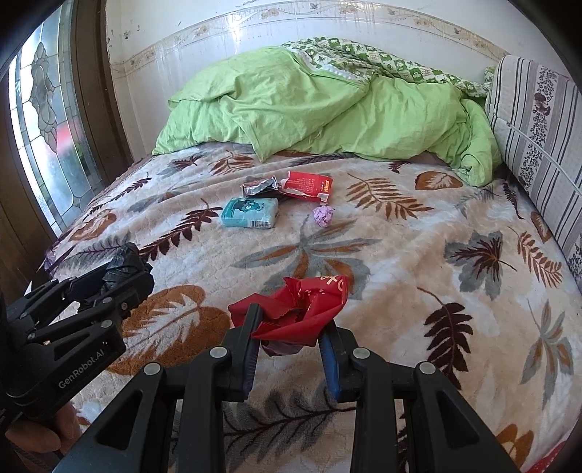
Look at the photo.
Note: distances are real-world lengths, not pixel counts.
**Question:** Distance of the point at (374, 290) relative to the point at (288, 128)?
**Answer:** 433 millimeters.

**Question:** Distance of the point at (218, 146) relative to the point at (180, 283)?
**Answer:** 478 millimeters.

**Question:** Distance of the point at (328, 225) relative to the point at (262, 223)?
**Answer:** 90 millimeters.

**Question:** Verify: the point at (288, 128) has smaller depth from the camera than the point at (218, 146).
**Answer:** Yes.

